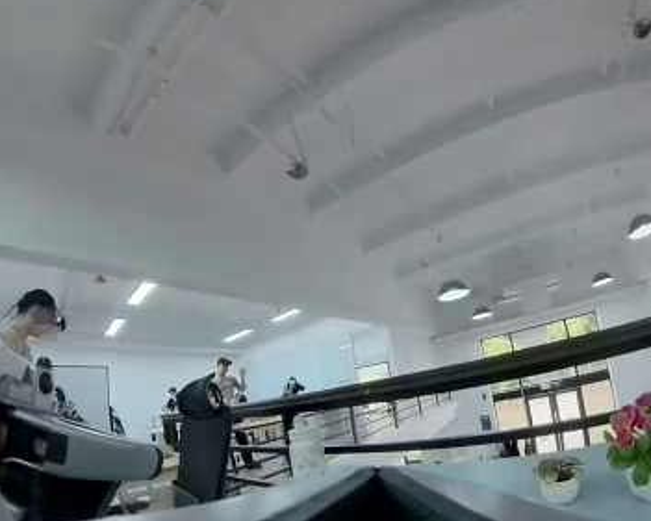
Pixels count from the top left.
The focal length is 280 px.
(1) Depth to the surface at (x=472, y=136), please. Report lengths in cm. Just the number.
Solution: 318.8
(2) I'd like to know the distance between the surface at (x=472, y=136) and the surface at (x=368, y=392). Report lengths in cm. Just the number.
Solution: 349.3
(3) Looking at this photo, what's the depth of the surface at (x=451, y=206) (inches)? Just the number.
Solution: 172.3
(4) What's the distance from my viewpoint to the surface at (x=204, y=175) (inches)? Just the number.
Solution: 126.0
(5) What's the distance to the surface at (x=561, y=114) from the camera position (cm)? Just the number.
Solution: 271.6
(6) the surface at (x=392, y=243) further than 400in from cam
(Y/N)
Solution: N.
